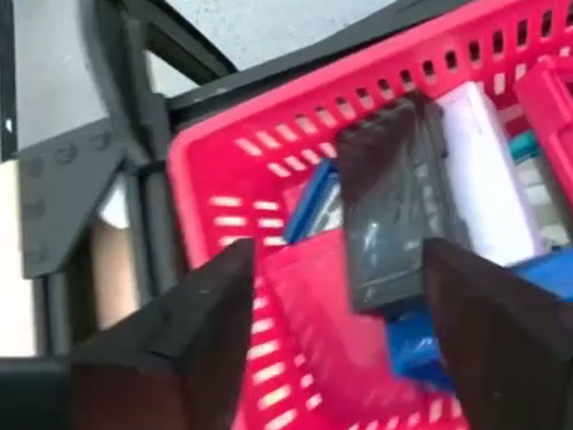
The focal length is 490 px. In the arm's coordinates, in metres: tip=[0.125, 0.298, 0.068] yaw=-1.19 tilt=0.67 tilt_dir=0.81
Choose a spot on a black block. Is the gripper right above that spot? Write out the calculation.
Black block: at (396, 200)
Where the gripper would land: (357, 261)
Gap right in the picture ≈ 0.011 m
Gap up in the picture ≈ 0.016 m
Picture right, in the arm's axes = (cos(yaw), sin(yaw)) = (cos(-1.19), sin(-1.19)) = (0.372, -0.928)
Picture up, in the arm's axes = (-sin(yaw), cos(yaw)) = (0.928, 0.372)
Move = gap right * picture right + gap up * picture up = 0.011 * (0.372, -0.928) + 0.016 * (0.928, 0.372) = (0.019, -0.004) m
Goal = tip + move = (0.125, 0.298) + (0.019, -0.004) = (0.144, 0.294) m
Length of the move = sqrt(0.019^2 + (-0.004)^2) = 0.019 m
Lined up (within 0.02 m)? 0.019 < 0.02, so yes
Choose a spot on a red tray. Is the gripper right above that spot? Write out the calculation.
Red tray: at (408, 44)
Where the gripper would land: (357, 261)
Gap right in the picture ≈ 0.018 m
Gap up in the picture ≈ 0.055 m
Picture right, in the arm's axes = (cos(yaw), sin(yaw)) = (cos(-1.19), sin(-1.19)) = (0.372, -0.928)
Picture up, in the arm's axes = (-sin(yaw), cos(yaw)) = (0.928, 0.372)
Move = gap right * picture right + gap up * picture up = 0.018 * (0.372, -0.928) + 0.055 * (0.928, 0.372) = (0.058, 0.004) m
Goal = tip + move = (0.125, 0.298) + (0.058, 0.004) = (0.183, 0.302) m
Length of the move = sqrt(0.058^2 + 0.004^2) = 0.058 m
Lined up (within 0.02 m)? 0.058 >= 0.02, so no
